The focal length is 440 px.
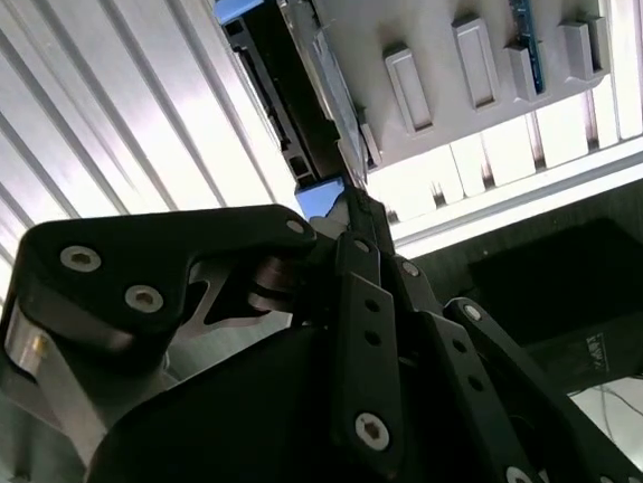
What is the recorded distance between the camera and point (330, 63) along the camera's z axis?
24.3 cm

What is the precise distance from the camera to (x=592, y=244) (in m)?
1.171

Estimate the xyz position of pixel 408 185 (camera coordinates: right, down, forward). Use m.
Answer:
(0.068, -0.044, 0.345)

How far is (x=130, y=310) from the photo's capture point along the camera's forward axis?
7.3 cm

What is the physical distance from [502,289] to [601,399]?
1.139 feet

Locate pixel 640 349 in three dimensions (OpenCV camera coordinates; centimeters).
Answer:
(74.1, 25.1, 100.7)

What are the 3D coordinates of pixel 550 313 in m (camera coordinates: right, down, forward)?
(0.552, 0.174, 1.053)

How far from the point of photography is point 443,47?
0.942 ft

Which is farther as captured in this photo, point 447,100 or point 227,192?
point 227,192

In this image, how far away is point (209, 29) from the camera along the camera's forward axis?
29.5 cm

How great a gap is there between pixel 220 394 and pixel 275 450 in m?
0.012

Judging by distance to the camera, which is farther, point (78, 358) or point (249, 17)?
point (249, 17)

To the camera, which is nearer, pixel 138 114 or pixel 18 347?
pixel 18 347

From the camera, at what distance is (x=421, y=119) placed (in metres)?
0.304

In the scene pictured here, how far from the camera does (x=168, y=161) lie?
0.339 metres

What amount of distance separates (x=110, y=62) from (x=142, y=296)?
28.8 cm

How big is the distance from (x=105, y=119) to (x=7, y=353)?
0.281 m

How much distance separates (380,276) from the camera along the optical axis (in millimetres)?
126

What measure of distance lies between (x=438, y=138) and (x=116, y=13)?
0.233 metres

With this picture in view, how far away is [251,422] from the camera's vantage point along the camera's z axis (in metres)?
0.067

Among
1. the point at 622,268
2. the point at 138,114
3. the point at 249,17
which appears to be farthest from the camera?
the point at 622,268

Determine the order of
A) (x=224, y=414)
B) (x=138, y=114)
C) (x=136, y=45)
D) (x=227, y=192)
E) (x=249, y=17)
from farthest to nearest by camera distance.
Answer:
(x=227, y=192)
(x=138, y=114)
(x=136, y=45)
(x=249, y=17)
(x=224, y=414)

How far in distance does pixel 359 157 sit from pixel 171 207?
204 millimetres
